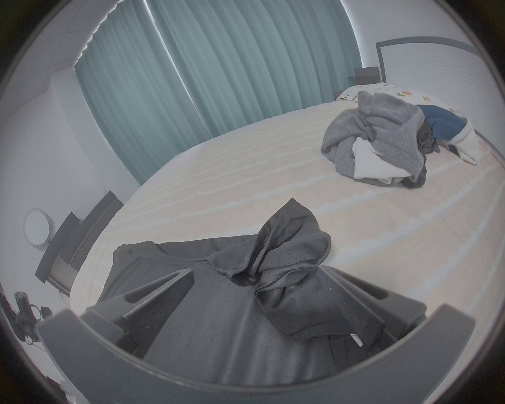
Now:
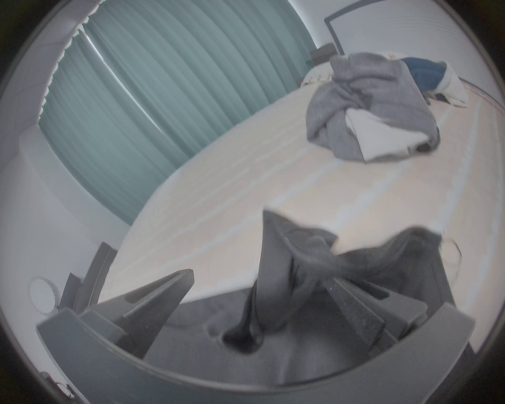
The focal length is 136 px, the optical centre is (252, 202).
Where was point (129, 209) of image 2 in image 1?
[143, 169]
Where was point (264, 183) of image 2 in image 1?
[277, 174]
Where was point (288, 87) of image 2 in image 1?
[325, 97]
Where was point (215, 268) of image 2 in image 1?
[224, 223]
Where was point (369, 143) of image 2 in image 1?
[361, 167]
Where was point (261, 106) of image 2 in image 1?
[294, 108]
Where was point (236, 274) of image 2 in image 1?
[239, 229]
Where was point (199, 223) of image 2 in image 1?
[217, 192]
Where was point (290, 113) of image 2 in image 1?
[316, 124]
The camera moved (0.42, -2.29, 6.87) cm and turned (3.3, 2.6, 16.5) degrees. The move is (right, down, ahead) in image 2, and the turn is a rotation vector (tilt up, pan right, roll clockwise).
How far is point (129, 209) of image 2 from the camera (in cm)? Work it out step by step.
Match in image 1: (143, 169)
Lens distortion: too large to triangulate
Estimated depth ≈ 158.2 cm
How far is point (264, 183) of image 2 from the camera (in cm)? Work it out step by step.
Match in image 1: (277, 174)
Lens distortion: small
Without the rotation = (277, 174) rotated by (-3.3, -2.6, -16.5) degrees = (263, 177)
Parallax in y = 177 - 183 = -6 px, too small to triangulate
Estimated depth ≈ 24.0 cm
